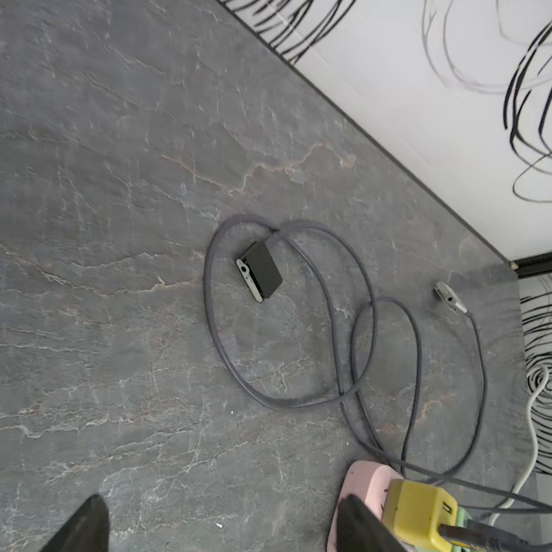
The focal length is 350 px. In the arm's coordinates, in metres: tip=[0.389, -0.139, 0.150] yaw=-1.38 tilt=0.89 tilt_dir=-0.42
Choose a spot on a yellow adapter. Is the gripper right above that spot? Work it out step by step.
Yellow adapter: pixel (419, 507)
Where the gripper would land: (86, 445)
Gap right in the picture ≈ 0.242 m
Gap up in the picture ≈ -0.057 m
Picture right, in the arm's axes = (cos(yaw), sin(yaw)) = (cos(-1.38), sin(-1.38)) = (0.190, -0.982)
Picture up, in the arm's axes = (-sin(yaw), cos(yaw)) = (0.982, 0.190)
Move = gap right × picture right + gap up × picture up = 0.242 × (0.190, -0.982) + (-0.057) × (0.982, 0.190) = (-0.010, -0.248) m
Target = tip + move = (0.389, -0.139) + (-0.010, -0.248) = (0.379, -0.387) m
Distance to move = √((-0.010)² + (-0.248)²) = 0.248 m
Lined up (within 0.02 m)? 0.248 ≥ 0.02, so no
